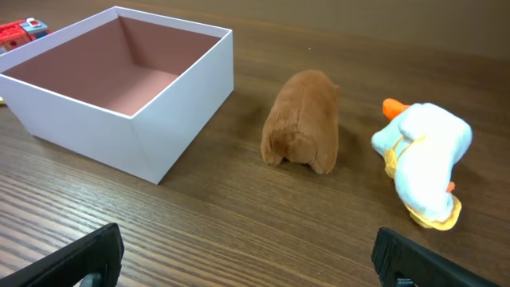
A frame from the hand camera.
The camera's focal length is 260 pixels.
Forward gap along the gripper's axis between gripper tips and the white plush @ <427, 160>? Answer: It's 12.7 cm.
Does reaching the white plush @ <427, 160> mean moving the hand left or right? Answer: Right!
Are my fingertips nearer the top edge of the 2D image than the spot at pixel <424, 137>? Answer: No.
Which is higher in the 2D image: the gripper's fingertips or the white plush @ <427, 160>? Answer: The white plush @ <427, 160> is higher in the 2D image.
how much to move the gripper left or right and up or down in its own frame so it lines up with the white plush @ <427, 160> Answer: It's 15.2 cm to the right and 3.6 cm down in the gripper's frame.
